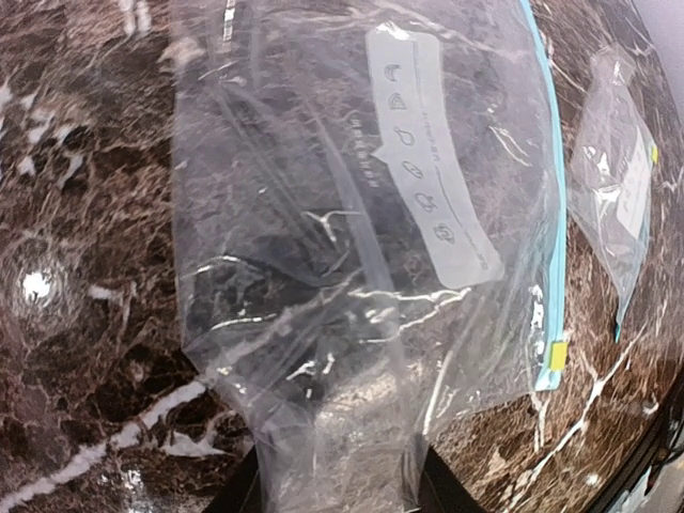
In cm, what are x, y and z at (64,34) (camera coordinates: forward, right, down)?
(8.7, -9.4, -7.8)

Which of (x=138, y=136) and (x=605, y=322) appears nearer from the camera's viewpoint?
(x=138, y=136)

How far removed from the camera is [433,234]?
0.454 feet

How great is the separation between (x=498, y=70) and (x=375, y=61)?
7.8cm

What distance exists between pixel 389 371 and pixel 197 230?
83 mm

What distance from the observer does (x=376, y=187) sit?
130 millimetres

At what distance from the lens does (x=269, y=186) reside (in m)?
0.12

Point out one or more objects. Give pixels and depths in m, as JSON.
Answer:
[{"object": "zip-top bag", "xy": [321, 266], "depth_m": 0.121}, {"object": "teal zipper", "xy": [559, 214], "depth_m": 0.168}]

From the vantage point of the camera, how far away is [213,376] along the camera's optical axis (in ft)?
0.35

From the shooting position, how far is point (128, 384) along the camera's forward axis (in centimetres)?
9.6

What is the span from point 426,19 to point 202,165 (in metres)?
0.13

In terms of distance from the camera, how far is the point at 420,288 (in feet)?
0.44

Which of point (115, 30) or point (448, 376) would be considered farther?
point (448, 376)

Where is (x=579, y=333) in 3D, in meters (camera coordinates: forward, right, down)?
(0.180, 0.146, 0.045)

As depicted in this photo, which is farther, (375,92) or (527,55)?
(527,55)

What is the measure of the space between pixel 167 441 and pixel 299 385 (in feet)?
0.16

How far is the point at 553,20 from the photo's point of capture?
0.19m

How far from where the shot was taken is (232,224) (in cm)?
11.0
